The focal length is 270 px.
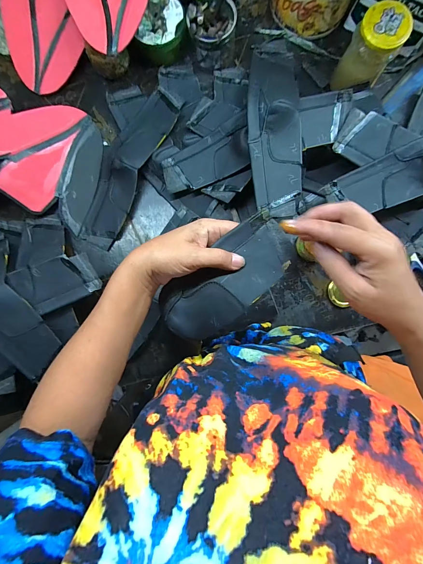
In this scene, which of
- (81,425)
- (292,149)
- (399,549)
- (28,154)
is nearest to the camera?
(399,549)

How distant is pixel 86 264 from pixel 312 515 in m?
0.443

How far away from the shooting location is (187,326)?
0.337m

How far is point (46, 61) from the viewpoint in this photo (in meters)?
0.529

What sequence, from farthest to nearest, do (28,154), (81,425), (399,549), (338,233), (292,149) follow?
(28,154) → (292,149) → (81,425) → (338,233) → (399,549)

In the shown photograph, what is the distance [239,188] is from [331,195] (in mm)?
159

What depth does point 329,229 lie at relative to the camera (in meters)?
0.243

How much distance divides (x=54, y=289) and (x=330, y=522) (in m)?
0.460

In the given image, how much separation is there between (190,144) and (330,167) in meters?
0.267

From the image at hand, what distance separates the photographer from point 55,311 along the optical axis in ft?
1.486

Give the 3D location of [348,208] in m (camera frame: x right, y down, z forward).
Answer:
(0.126, -0.067, 0.250)

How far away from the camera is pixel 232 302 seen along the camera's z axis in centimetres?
30.7

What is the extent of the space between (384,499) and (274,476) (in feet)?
0.206

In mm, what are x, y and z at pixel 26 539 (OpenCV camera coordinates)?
(-126, 175, 186)

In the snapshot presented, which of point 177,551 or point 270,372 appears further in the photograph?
point 270,372

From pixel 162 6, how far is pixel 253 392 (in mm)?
655

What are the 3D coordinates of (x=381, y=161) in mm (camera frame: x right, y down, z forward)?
(283, -201, 455)

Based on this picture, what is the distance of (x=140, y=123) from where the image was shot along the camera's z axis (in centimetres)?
52.9

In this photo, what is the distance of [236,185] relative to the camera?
48.6 centimetres

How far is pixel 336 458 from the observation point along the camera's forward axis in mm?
180

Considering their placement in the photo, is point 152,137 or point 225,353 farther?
point 152,137

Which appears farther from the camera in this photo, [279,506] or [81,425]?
[81,425]

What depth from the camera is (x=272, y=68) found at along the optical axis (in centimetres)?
47.8
